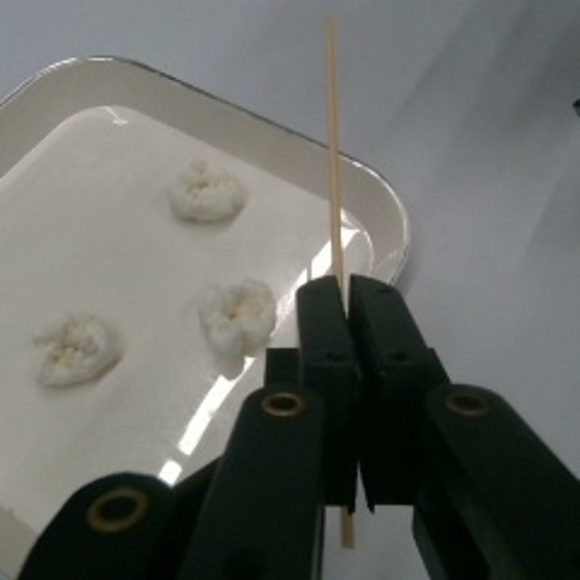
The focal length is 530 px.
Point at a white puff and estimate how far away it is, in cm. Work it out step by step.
Location: (206, 194)
Opposite edges: (183, 218), (227, 174)
Span in the image = √((227 - 183)² + (218 - 174)²) = 62 px
True span ≈ 2.1 cm
Distance from the camera = focal length · true span / span in the image = 530 · 2.1 / 62 = 18.0 cm
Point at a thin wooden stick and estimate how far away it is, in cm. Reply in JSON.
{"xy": [327, 27], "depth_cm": 22.9}
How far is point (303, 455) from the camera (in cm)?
6.0
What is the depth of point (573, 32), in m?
0.24
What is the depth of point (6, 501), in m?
0.14
